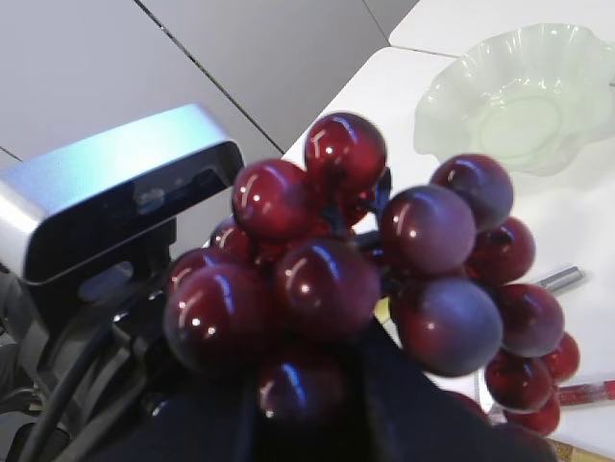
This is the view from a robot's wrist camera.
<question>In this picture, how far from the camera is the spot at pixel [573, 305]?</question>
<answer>16.5 in</answer>
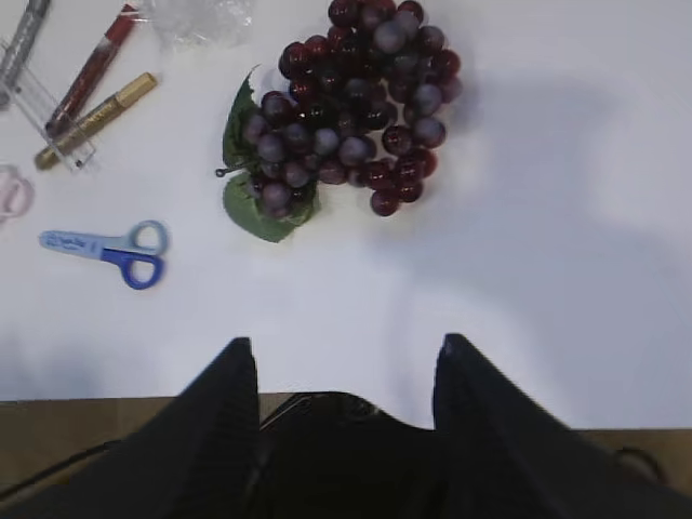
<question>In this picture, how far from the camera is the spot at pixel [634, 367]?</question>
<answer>11.8 in</answer>
